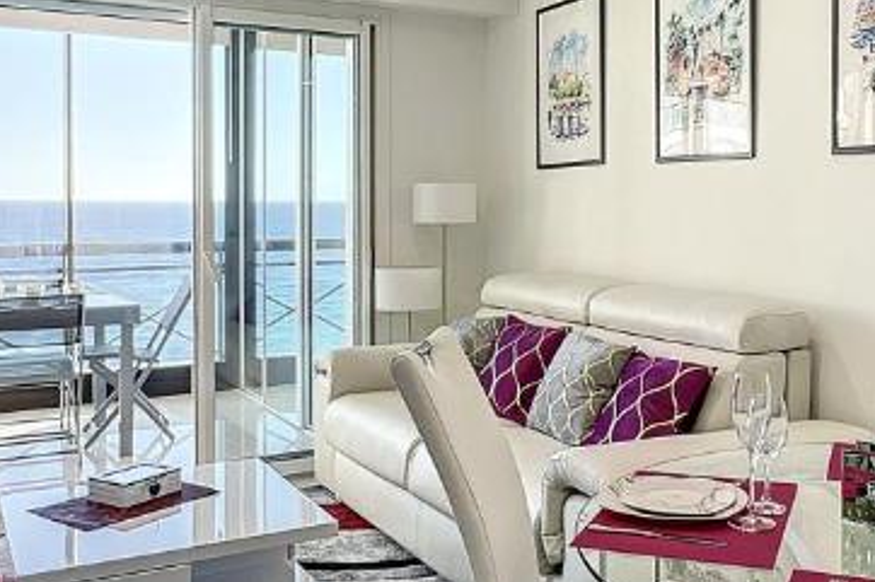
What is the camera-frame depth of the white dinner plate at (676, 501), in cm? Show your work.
Edges: (605, 494), (747, 504)
Physical size across the view ≈ 26.3 cm
Size in pixels = sqrt((747 - 605)^2 + (504 - 494)^2) = 142 px
Focal length ≈ 1050 px
Distance from the camera = focal length * physical size / size in pixels = 1050 * 26.3 / 142 = 194.5 cm
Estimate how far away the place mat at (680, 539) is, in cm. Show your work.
Edges: (582, 526), (787, 525)
Physical size across the view ≈ 35.4 cm
Size in pixels = sqrt((787 - 582)^2 + (526 - 525)^2) = 205 px
Distance from the camera = focal length * physical size / size in pixels = 1050 * 35.4 / 205 = 181.3 cm
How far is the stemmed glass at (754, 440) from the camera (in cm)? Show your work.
Edges: (751, 367), (751, 515)
Physical size across the view ≈ 27.5 cm
Size in pixels = 515 - 367 = 148 px
Distance from the camera = focal length * physical size / size in pixels = 1050 * 27.5 / 148 = 195.1 cm
